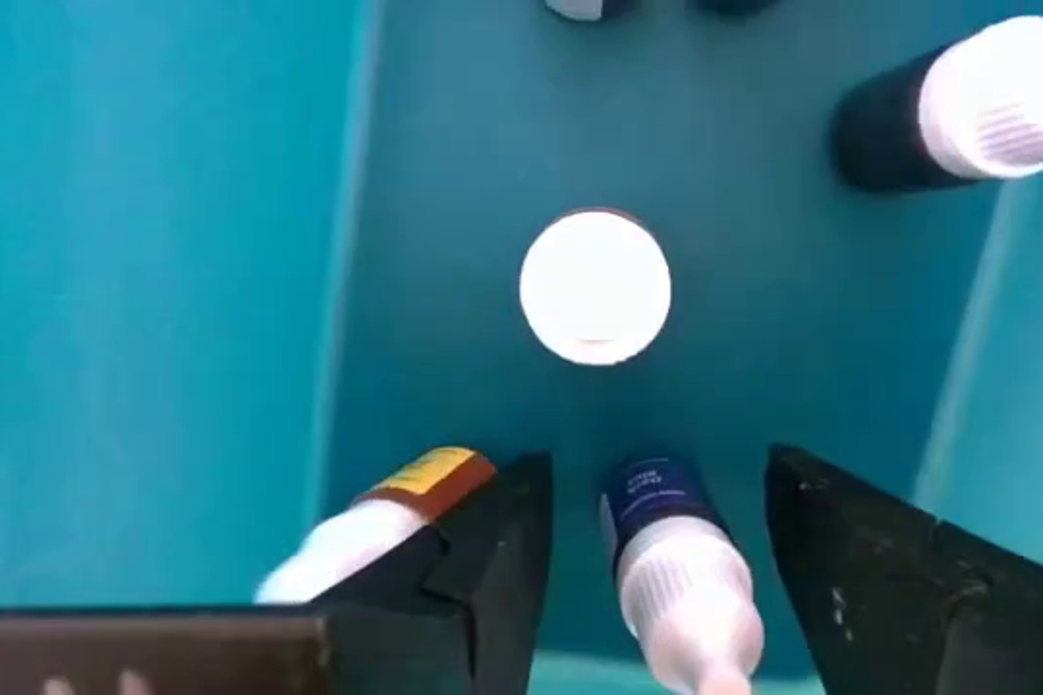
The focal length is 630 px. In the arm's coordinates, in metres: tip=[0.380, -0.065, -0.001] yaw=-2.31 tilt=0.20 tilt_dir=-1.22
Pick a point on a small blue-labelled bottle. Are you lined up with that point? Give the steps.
Small blue-labelled bottle: at (673, 562)
Going straight down, the gripper lands at: (654, 462)
Offset right in the image: about -0.003 m
Offset up in the image: about -0.001 m
Image right, in the arm's axes = (cos(yaw), sin(yaw)) = (cos(-2.31), sin(-2.31)) = (-0.674, -0.739)
Image up, in the arm's axes = (-sin(yaw), cos(yaw)) = (0.739, -0.674)
Move = offset right * image right + offset up * image up = -0.003 * (-0.674, -0.739) + (-0.001) * (0.739, -0.674) = (0.001, 0.003) m
New position = tip + move = (0.380, -0.065) + (0.001, 0.003) = (0.381, -0.062) m
Distance to move = sqrt(0.001^2 + 0.003^2) = 0.003 m
Lined up (within 0.02 m)? 0.003 < 0.02, so yes
